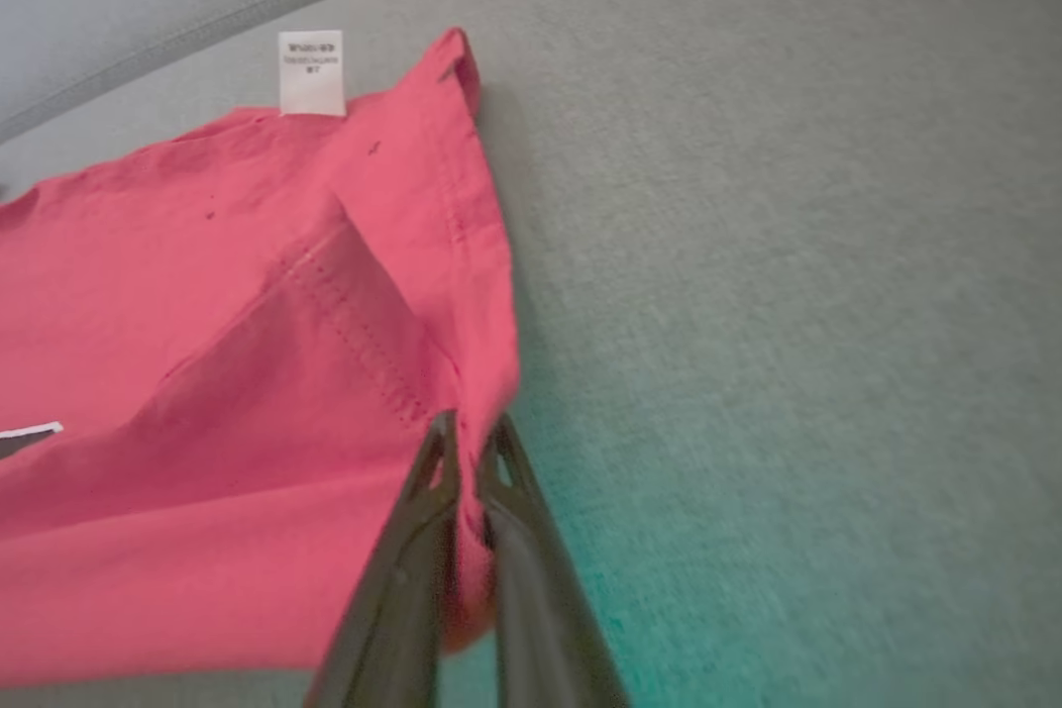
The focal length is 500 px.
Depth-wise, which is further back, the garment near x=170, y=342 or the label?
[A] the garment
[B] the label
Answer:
B
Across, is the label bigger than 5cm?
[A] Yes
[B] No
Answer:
B
